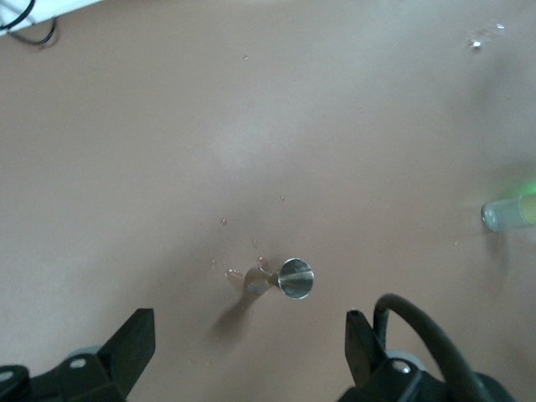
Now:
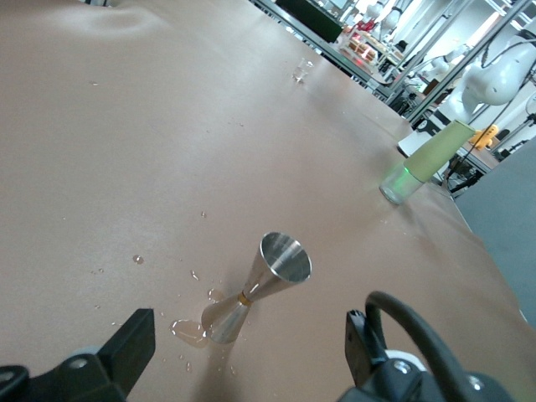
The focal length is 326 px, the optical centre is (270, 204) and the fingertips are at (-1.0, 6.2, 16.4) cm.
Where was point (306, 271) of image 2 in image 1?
[305, 294]
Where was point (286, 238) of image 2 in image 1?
[304, 264]
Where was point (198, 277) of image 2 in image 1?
[256, 246]
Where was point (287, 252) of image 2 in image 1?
[301, 275]
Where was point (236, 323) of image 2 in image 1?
[264, 288]
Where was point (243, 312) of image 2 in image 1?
[268, 286]
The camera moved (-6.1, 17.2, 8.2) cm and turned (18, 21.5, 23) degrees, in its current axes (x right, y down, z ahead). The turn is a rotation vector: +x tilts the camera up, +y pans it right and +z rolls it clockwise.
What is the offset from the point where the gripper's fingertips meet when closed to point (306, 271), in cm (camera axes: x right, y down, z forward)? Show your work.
Match in image 1: (305, 294)
Lens distortion: small
With the camera's turn undone = (305, 294) rotated by (-18, -21.5, -23) degrees = (240, 420)
Shift in y = 420 - 271 = 149 px
Pixels from centre = 420 - 204 = 216 px
Depth = (focal length × move down - pixels from centre × move ahead) / shift = (326 × 17.2 - 216 × 8.2) / 149 = (5607.2 - 1771.2) / 149 = 3836 / 149 = 25.7 cm
Right of the camera = (x - centre x) × depth / focal length = (306 - 270) × 25.7 / 326 = 2.8 cm
Down from the camera = (y - centre y) × depth / focal length = (271 - 204) × 25.7 / 326 = 5.3 cm
From the fingertips = (right, down, depth) - fingertips = (2.8, 5.3, 25.7) - (-1.0, 6.2, 16.4) = (3.8, -0.9, 9.3) cm
Would closing now pinch that exact spot? no
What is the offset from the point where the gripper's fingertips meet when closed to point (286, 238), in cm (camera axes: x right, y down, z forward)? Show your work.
Match in image 1: (304, 264)
Lens distortion: small
With the camera's turn undone = (304, 264) rotated by (-18, -21.5, -23) degrees = (225, 386)
Shift in y = 386 - 238 = 148 px
Pixels from centre = 386 - 204 = 182 px
Depth = (focal length × move down - pixels from centre × move ahead) / shift = (326 × 17.2 - 182 × 8.2) / 148 = (5607.2 - 1492.4) / 148 = 4114.8 / 148 = 27.8 cm
Right of the camera = (x - centre x) × depth / focal length = (286 - 270) × 27.8 / 326 = 1.4 cm
Down from the camera = (y - centre y) × depth / focal length = (238 - 204) × 27.8 / 326 = 2.9 cm
From the fingertips = (right, down, depth) - fingertips = (1.4, 2.9, 27.8) - (-1.0, 6.2, 16.4) = (2.4, -3.3, 11.4) cm
Would closing now pinch that exact spot? no
